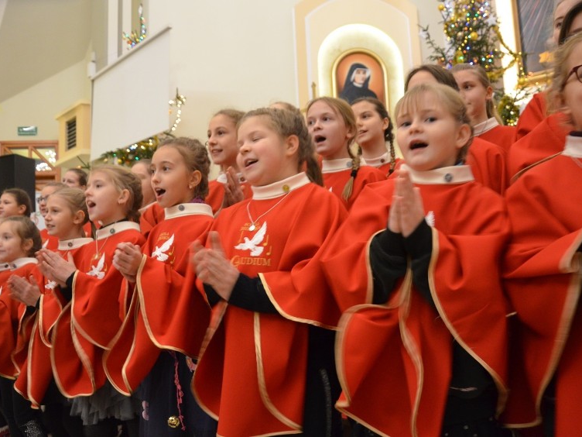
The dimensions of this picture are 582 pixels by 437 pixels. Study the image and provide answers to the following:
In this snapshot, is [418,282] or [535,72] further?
[535,72]

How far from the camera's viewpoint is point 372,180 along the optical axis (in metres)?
2.95

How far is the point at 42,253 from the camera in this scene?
3.01 m

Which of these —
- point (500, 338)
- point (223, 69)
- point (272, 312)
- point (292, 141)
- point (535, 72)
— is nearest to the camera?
point (500, 338)

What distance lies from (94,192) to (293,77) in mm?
6335

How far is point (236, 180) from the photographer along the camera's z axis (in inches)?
116

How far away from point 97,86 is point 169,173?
6.90m

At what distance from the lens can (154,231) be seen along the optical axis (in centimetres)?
294

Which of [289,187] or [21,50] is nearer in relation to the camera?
[289,187]

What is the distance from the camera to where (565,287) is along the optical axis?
1.54 meters

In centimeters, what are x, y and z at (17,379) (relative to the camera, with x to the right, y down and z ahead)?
(-160, 94, 346)

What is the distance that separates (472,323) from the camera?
5.41 feet

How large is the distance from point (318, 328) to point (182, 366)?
78 centimetres

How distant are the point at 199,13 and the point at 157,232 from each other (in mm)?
7086

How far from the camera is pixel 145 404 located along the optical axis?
270 cm

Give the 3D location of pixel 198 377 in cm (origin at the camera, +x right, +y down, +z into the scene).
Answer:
(-35, 61, 226)

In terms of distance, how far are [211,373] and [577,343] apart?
1307mm

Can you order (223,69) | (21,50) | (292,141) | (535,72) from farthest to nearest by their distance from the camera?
(21,50) > (223,69) > (535,72) > (292,141)

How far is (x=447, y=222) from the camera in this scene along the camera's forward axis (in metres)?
1.88

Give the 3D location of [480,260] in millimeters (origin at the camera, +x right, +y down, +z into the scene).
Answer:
(536, 119, 1682)

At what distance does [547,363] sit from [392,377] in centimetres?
43

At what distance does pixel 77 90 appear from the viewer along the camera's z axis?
14.0 m

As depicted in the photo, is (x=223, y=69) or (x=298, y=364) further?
(x=223, y=69)
